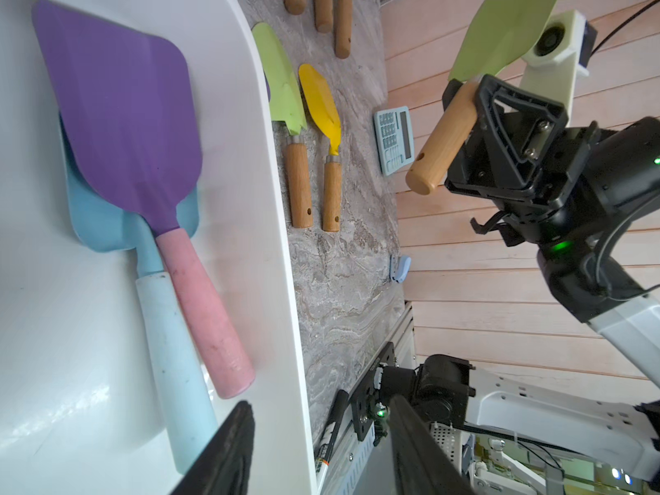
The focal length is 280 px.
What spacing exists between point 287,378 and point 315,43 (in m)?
0.37

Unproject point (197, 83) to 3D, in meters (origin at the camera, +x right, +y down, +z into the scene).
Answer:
(-0.080, -0.092, 0.166)

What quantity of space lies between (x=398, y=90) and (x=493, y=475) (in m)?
1.25

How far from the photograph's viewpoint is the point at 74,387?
0.13 meters

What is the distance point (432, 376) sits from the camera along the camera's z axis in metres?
0.42

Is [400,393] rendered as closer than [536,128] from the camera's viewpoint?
No

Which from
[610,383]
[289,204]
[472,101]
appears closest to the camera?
[472,101]

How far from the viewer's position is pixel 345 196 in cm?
41.8

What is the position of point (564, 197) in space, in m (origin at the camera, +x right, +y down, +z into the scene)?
(0.174, -0.035, 0.212)

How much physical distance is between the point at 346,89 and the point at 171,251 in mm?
387

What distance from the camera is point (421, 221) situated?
0.71 meters

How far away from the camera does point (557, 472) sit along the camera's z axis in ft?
1.97

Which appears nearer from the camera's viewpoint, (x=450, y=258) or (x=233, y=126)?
(x=233, y=126)

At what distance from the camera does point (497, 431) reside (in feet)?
1.34

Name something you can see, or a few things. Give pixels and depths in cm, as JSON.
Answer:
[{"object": "light-blue shovel", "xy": [172, 364], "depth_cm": 14.4}, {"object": "purple shovel", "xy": [126, 128], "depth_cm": 14.4}]

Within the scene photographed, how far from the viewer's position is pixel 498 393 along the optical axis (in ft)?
1.30

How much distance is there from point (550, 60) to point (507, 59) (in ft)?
0.18

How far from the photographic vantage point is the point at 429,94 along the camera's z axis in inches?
25.83
